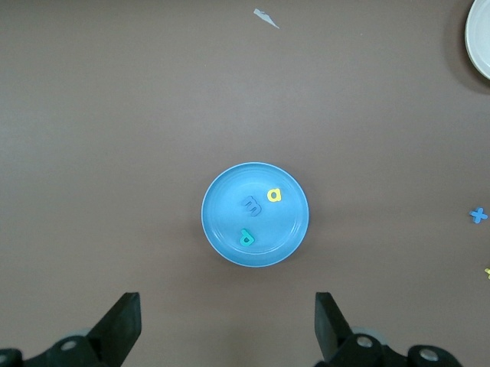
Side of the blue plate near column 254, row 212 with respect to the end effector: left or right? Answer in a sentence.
To line up with the blue plate near column 254, row 212, the gripper must shift right.
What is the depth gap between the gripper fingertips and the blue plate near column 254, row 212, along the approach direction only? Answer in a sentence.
Looking down the gripper's axis, the fingertips are behind the blue plate near column 254, row 212 by 40 cm.
